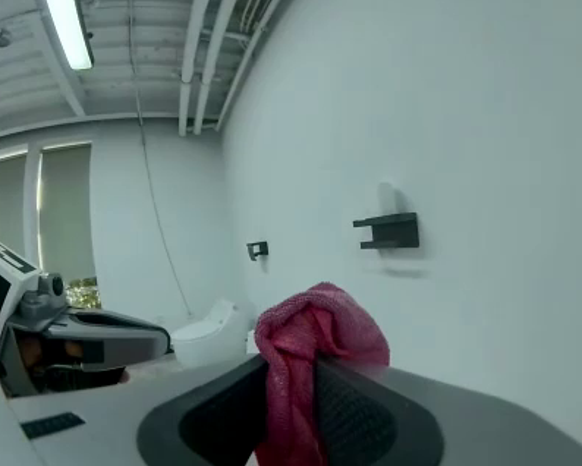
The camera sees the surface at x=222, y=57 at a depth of 1837 mm.
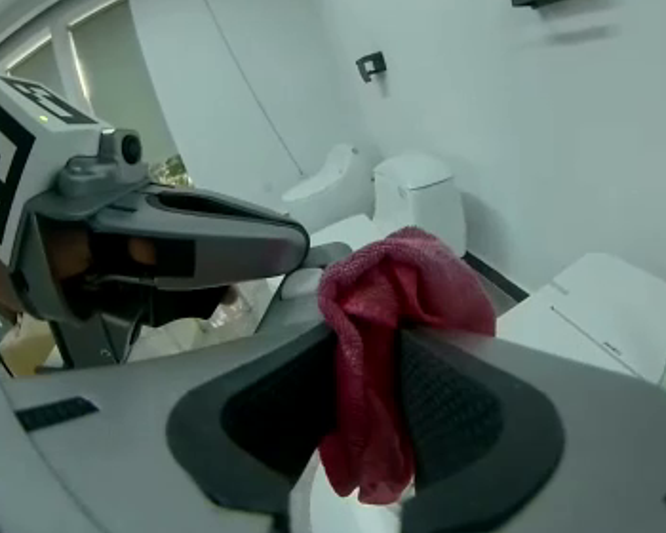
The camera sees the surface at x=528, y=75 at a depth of 489 mm.
